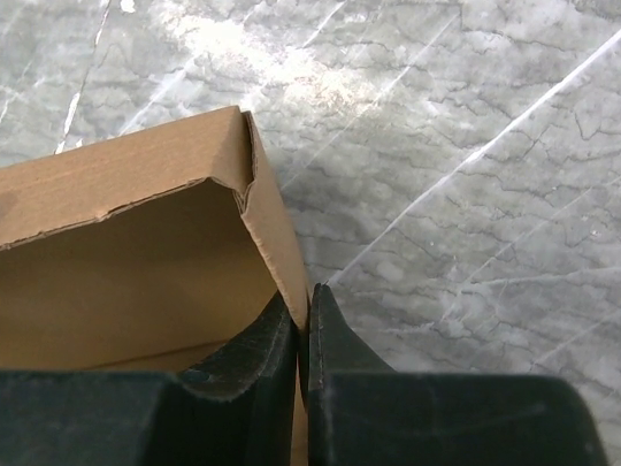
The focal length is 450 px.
<question>From where this photo was taken, how far away is pixel <312, 366>, in cm? Reply in plain English.</question>
<answer>It's 8.3 cm away.</answer>
<question>What's the distance to pixel <441, 233> from the camera position, in cm? Reply in plain English.</question>
<answer>Roughly 16.9 cm.</answer>
<question>Tell me if pixel <260, 288> is nearer to the camera than 30 cm. True or false?</question>
<answer>true</answer>
<question>Does pixel <270, 129> lie beyond 28 cm of the camera? True or false?</question>
<answer>false</answer>
<question>Find which of pixel <424, 208> and pixel <68, 9> lies farther from the camera. Reply in plain English.</question>
<answer>I'd go with pixel <68, 9>.</answer>
<question>camera to pixel <538, 291> distance pls
Give it in cm. Reply in plain English.</question>
<answer>About 16.3 cm from the camera.</answer>
